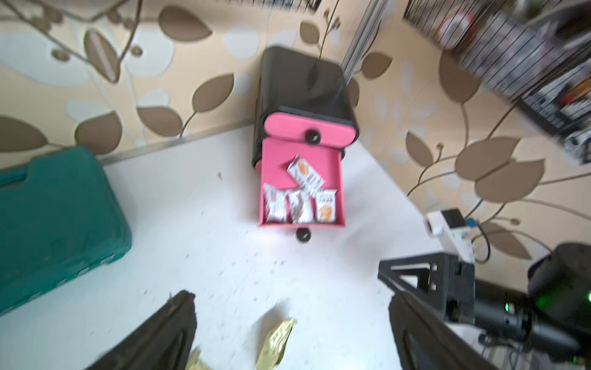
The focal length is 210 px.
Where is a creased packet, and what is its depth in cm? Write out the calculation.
Position in the image: (275, 204)
Opposite edges: (274, 187), (276, 221)
Span in the image = sqrt((276 - 274)**2 + (221 - 187)**2) = 34 px
Real span ~ 6.1 cm
Depth = focal length * real span / span in the image = 210 * 6.1 / 34 = 37.7 cm
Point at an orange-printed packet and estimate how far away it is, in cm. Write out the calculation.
Position in the image: (300, 170)
Opposite edges: (292, 161), (317, 189)
Span in the image = sqrt((317 - 292)**2 + (189 - 161)**2) = 38 px
Real span ~ 7.5 cm
Depth = focal length * real span / span in the image = 210 * 7.5 / 38 = 41.4 cm
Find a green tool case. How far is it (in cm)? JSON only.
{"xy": [64, 229], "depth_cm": 28.3}
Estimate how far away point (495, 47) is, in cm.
31.0
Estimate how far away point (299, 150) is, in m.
0.455
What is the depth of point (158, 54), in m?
0.346
